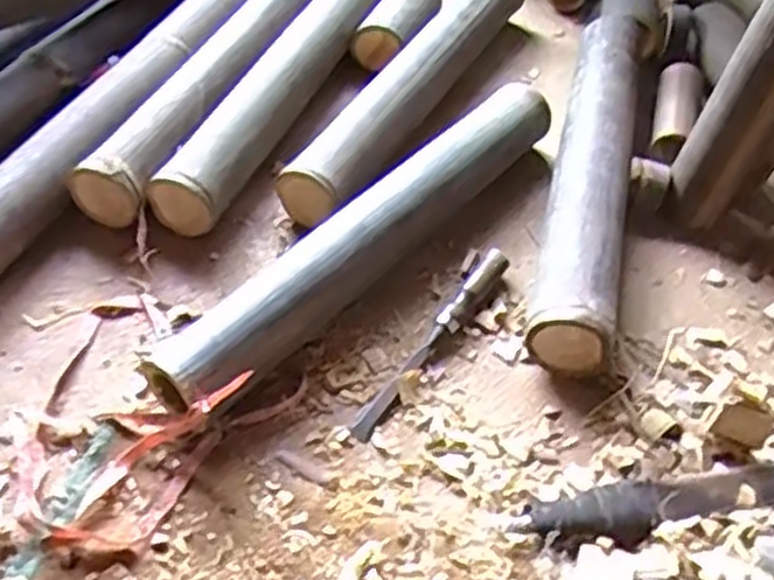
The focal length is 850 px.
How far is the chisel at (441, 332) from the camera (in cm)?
78.5
